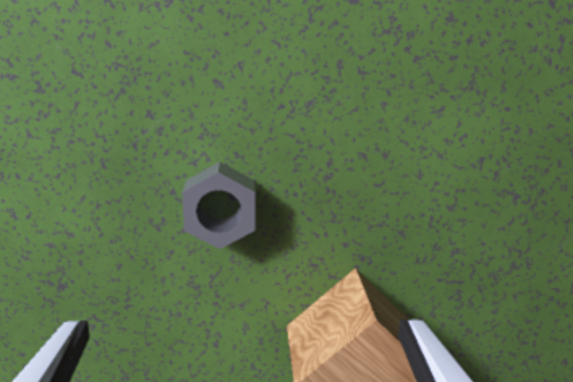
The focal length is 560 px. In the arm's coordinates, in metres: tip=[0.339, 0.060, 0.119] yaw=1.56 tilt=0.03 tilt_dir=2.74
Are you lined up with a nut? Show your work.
Nut: pixel (214, 225)
Spot straight below the gripper: (244, 198)
Error right in the picture ≈ -0.011 m
Error up in the picture ≈ -0.012 m
Picture right, in the arm's axes = (cos(yaw), sin(yaw)) = (cos(1.56), sin(1.56)) = (0.011, 1.000)
Picture up, in the arm's axes = (-sin(yaw), cos(yaw)) = (-1.000, 0.011)
Move = error right × picture right + error up × picture up = -0.011 × (0.011, 1.000) + (-0.012) × (-1.000, 0.011) = (0.012, -0.011) m
Target = tip + move = (0.339, 0.060) + (0.012, -0.011) = (0.351, 0.049) m
Distance to move = √(0.012² + (-0.011)²) = 0.016 m
Lined up (within 0.02 m)? 0.016 < 0.02, so yes
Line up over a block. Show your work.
Block: pixel (353, 358)
Spot straight below the gripper: (244, 198)
Error right in the picture ≈ 0.038 m
Error up in the picture ≈ -0.050 m
Picture right, in the arm's axes = (cos(yaw), sin(yaw)) = (cos(1.56), sin(1.56)) = (0.011, 1.000)
Picture up, in the arm's axes = (-sin(yaw), cos(yaw)) = (-1.000, 0.011)
Move = error right × picture right + error up × picture up = 0.038 × (0.011, 1.000) + (-0.050) × (-1.000, 0.011) = (0.050, 0.037) m
Target = tip + move = (0.339, 0.060) + (0.050, 0.037) = (0.389, 0.097) m
Distance to move = √(0.050² + 0.037²) = 0.062 m
Lined up to begin with (within 0.02 m)? 0.062 ≥ 0.02, so no
